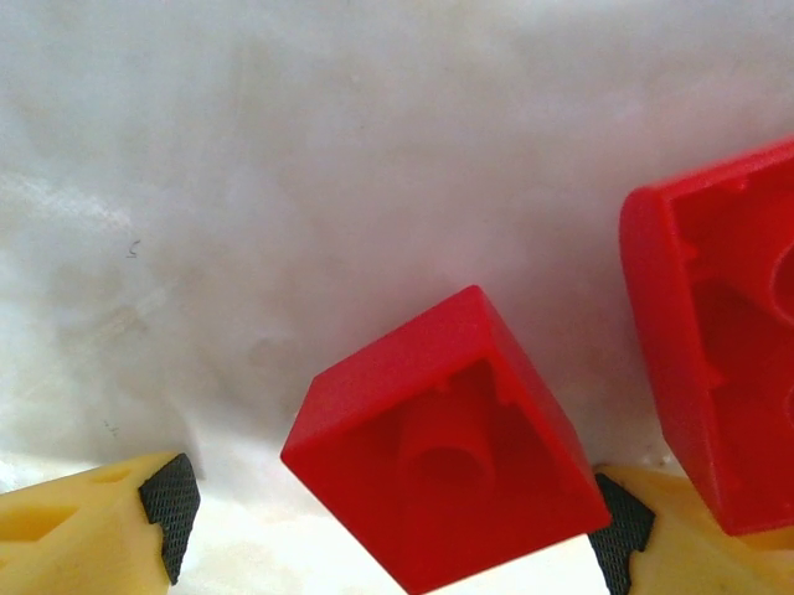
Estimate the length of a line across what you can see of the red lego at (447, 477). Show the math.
Actual size ≈ 3.6 cm
Edge pixels: (370, 346), (498, 563)
Size in pixels = √((498 − 370)² + (563 − 346)²) = 252 px
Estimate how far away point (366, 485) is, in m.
0.068
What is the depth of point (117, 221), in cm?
7.8
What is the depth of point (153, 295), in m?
0.082
